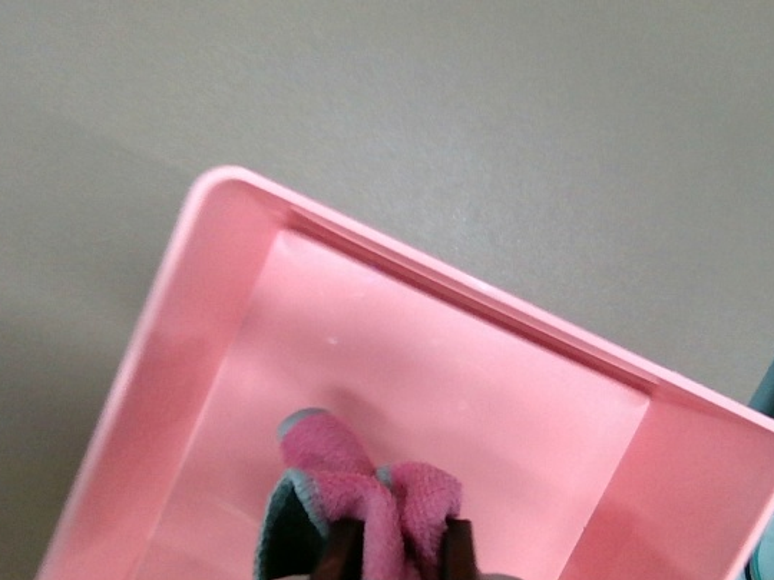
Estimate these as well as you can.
Input: Estimate the straight-line distance from the gripper tips to the pink cloth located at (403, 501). I need it in mm.
Output: 16 mm.
Input: Does reaching the pink bin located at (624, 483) mean moving the hand left or right?
Output: Right.
Input: Quick one: depth of the pink bin in mm?
Output: 298 mm.
